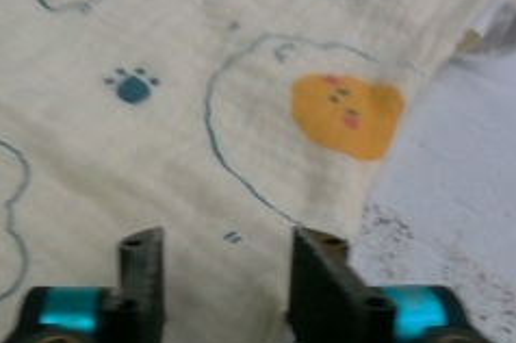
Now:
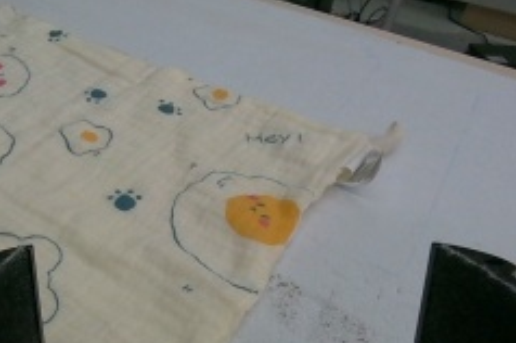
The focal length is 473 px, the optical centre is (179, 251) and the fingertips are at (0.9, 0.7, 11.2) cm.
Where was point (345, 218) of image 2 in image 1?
[465, 111]
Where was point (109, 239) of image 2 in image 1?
[107, 150]
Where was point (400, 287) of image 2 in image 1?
out of view
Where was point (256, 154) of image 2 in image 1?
[327, 9]
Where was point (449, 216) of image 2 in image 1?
out of view
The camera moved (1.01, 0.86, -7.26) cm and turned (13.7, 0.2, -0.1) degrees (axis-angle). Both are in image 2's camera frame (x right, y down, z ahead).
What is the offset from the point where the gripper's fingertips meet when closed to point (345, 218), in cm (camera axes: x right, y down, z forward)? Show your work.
Same point in image 1: (465, 111)
Lens distortion: small
With the camera's turn undone = (465, 111) rotated by (-13.7, -0.2, 0.1) degrees = (452, 229)
Disparity in x = 452 − 345 = 107 px
Pixels from centre = 452 − 179 = 273 px
Depth = (focal length × move right − pixels from centre × move ahead) / disparity = (473 × 1.01 − 273 × (-7.26)) / 107 = (477.73 − (-1981.98)) / 107 = 2459.71 / 107 = 23.0 cm
Right of the camera = (x − centre x) × depth / focal length = (345 − 179) × 23.0 / 473 = 8.1 cm
Down from the camera = (y − centre y) × depth / focal length = (218 − 251) × 23.0 / 473 = -1.6 cm
From the fingertips = (right, down, depth) − fingertips = (8.1, -1.6, 23.0) − (0.9, 0.7, 11.2) = (7.2, -2.3, 11.8) cm
Between the fingers? no
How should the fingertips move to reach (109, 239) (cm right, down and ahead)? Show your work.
Same point in image 1: (107, 150)
Lens distortion: small
With the camera's turn undone = (107, 150) rotated by (-13.7, -0.2, 0.1) degrees = (107, 264)
Disparity in y = 264 − 239 = 25 px
Pixels from centre = 264 − 251 = 13 px
Depth = (focal length × move down − pixels from centre × move ahead) / disparity = (473 × 0.86 − 13 × (-7.26)) / 25 = (406.78 − (-94.38)) / 25 = 501.16 / 25 = 20.0 cm
Right of the camera = (x − centre x) × depth / focal length = (109 − 179) × 20.0 / 473 = -3.0 cm
Down from the camera = (y − centre y) × depth / focal length = (239 − 251) × 20.0 / 473 = -0.5 cm
From the fingertips = (right, down, depth) − fingertips = (-3.0, -0.5, 20.0) − (0.9, 0.7, 11.2) = (-3.9, -1.2, 8.8) cm
Between the fingers? no
